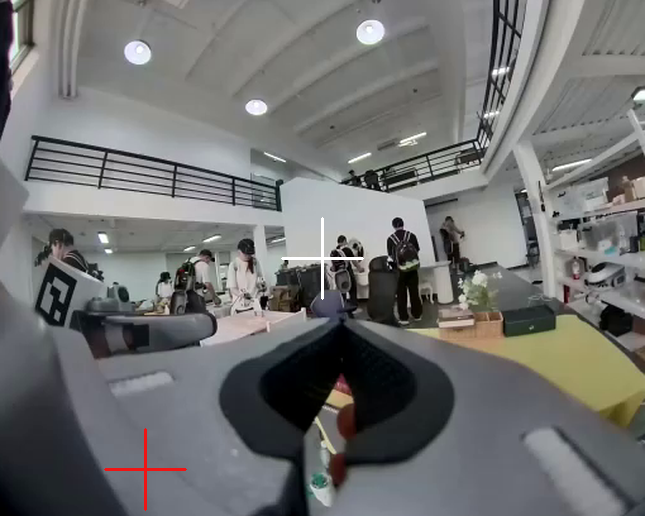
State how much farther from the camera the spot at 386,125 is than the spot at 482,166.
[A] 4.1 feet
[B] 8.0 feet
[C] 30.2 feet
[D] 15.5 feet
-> B
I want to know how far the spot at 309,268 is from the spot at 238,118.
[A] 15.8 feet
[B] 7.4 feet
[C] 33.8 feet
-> A
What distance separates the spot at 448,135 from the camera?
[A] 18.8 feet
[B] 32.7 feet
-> A
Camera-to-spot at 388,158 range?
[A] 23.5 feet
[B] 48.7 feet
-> A
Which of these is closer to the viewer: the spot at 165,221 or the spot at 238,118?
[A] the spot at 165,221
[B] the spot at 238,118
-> A
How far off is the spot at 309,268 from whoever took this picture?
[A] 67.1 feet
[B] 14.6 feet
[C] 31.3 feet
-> B
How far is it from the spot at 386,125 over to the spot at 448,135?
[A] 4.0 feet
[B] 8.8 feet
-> B
